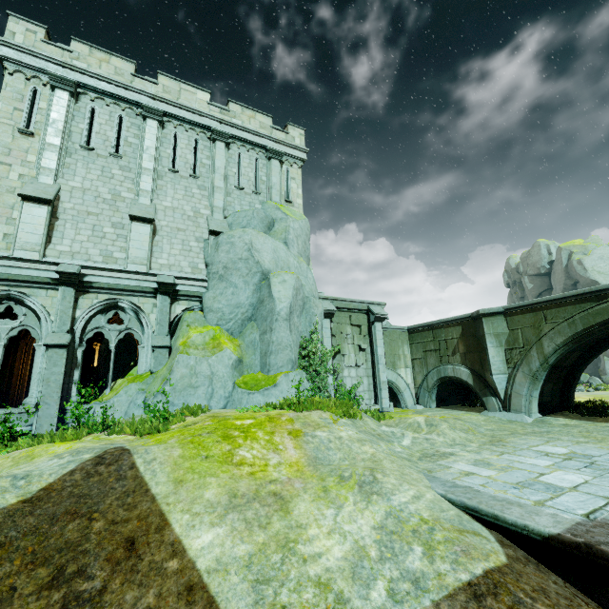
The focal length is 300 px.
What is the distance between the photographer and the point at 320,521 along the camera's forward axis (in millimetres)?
4684

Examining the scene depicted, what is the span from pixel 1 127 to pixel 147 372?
36.2 ft

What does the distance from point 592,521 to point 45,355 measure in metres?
14.0

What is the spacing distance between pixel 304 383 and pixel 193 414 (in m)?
4.36

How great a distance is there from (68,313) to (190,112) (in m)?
11.4

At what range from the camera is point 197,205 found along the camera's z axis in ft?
48.2

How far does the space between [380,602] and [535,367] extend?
41.9 feet

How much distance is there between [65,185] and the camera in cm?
1220

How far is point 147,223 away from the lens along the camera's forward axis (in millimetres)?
12828

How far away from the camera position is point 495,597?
3545 mm

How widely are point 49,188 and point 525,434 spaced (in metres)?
19.3

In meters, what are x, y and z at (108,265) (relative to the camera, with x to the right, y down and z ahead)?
(-7.65, -1.51, 11.91)

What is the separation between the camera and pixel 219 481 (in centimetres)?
529

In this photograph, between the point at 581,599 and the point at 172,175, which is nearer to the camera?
the point at 581,599

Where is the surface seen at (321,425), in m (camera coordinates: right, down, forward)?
(0.44, 3.22, 8.07)

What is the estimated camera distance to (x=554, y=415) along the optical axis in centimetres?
1337

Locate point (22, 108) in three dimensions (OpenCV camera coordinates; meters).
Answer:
(-11.34, -7.90, 12.24)

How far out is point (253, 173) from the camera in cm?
1673

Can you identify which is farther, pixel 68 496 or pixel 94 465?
pixel 94 465

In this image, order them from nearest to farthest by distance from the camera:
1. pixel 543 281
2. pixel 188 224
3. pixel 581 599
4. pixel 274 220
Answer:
pixel 581 599 < pixel 188 224 < pixel 274 220 < pixel 543 281

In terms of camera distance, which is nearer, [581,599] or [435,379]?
[581,599]

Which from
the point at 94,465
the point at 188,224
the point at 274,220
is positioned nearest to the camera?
the point at 94,465

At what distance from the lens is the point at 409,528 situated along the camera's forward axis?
455 cm
